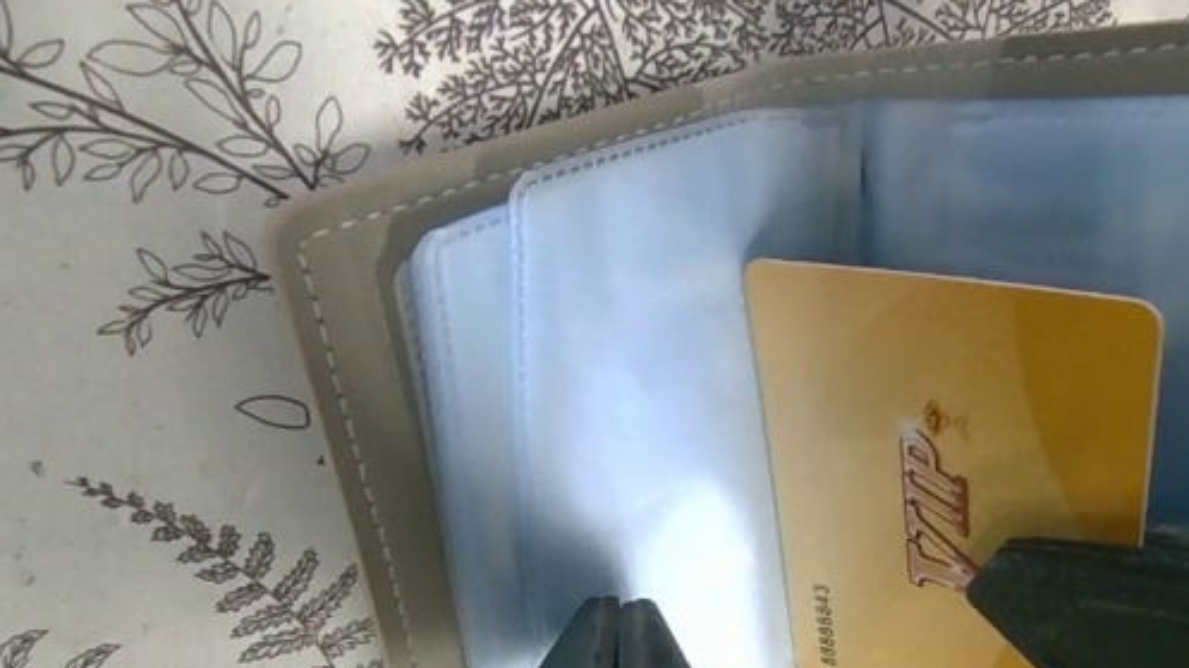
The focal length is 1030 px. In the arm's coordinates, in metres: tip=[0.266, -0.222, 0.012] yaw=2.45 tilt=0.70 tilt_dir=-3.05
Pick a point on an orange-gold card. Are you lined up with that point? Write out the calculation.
Orange-gold card: pixel (955, 389)
Where the gripper would land if lowered straight down: (595, 593)
Offset right in the picture ≈ 0.034 m
Offset up in the picture ≈ 0.036 m
Picture right, in the arm's axes = (cos(yaw), sin(yaw)) = (cos(2.45), sin(2.45)) = (-0.770, 0.638)
Picture up, in the arm's axes = (-sin(yaw), cos(yaw)) = (-0.638, -0.770)
Move = offset right · picture right + offset up · picture up = 0.034 · (-0.770, 0.638) + 0.036 · (-0.638, -0.770) = (-0.049, -0.006) m
New position = tip + move = (0.266, -0.222) + (-0.049, -0.006) = (0.217, -0.228) m
Length of the move = √((-0.049)² + (-0.006)²) = 0.049 m
Lined up (within 0.02 m)? 0.049 ≥ 0.02, so no
